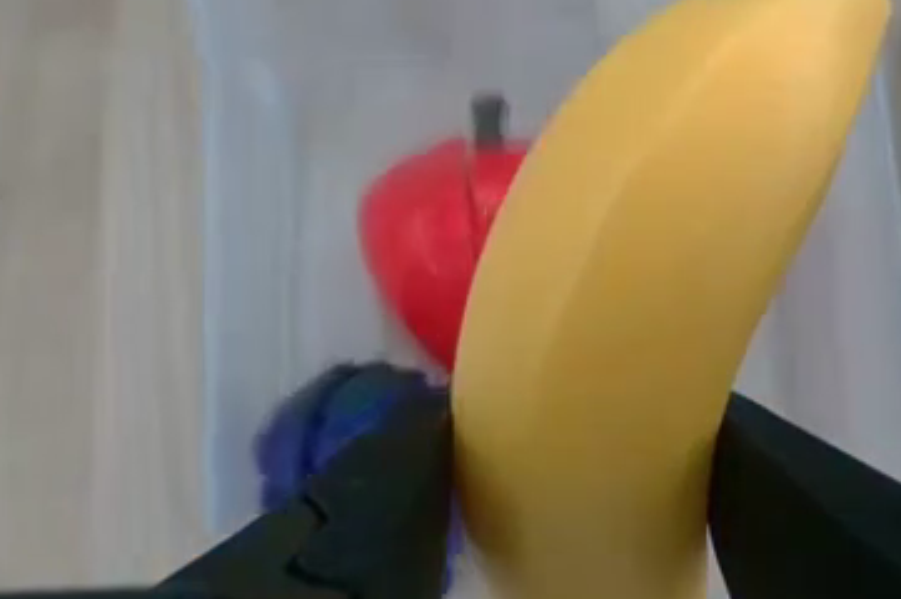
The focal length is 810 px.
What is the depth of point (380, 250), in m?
0.185
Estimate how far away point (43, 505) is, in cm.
20.6
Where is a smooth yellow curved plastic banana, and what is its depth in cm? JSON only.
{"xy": [675, 173], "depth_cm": 8.5}
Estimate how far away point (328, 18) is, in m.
0.235
